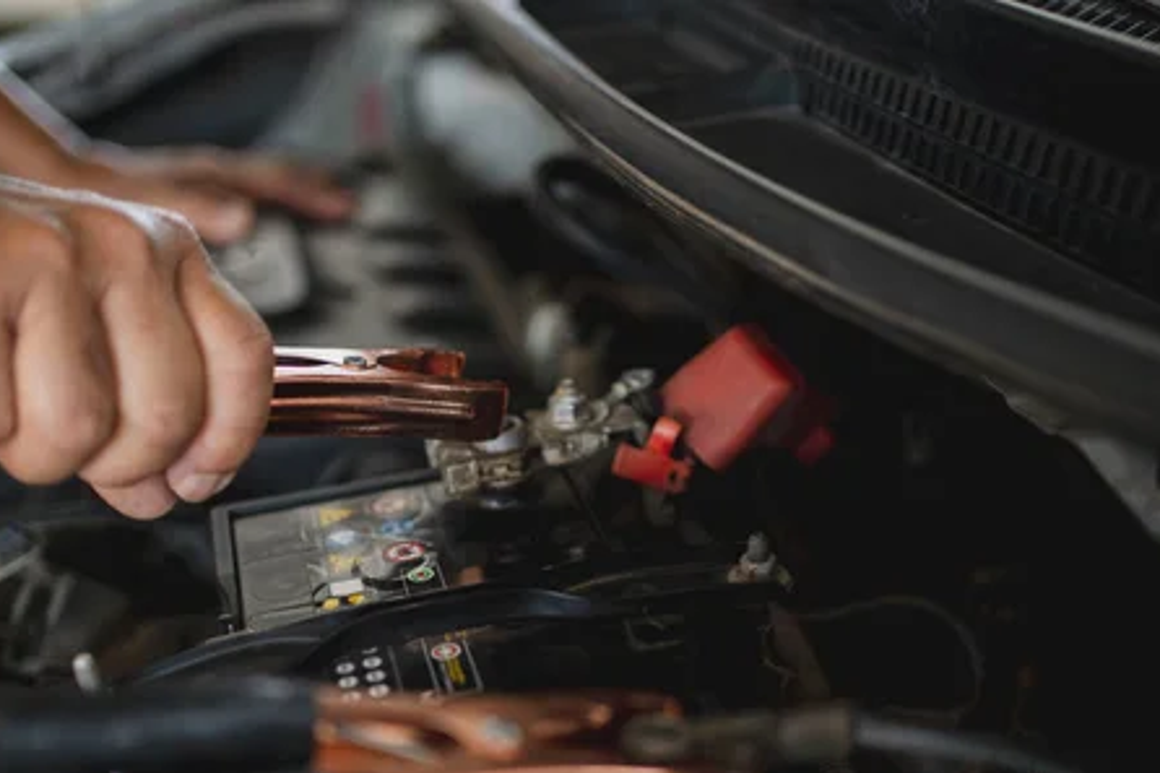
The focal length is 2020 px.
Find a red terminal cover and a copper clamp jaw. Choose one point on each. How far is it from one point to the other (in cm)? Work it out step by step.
Red terminal cover: at (745, 402), depth: about 53.5 cm
Copper clamp jaw: at (508, 766), depth: about 40.4 cm
Difference in the image plane: about 9.8 cm
Depth difference = 53.5 - 40.4 = 13.1 cm
Distance = sqrt(difference in the image plane^2 + depth difference^2) = sqrt(9.8^2 + 13.1^2) = 16.4 cm
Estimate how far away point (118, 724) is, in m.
0.38
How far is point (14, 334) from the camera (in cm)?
43.3
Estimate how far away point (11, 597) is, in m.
0.58
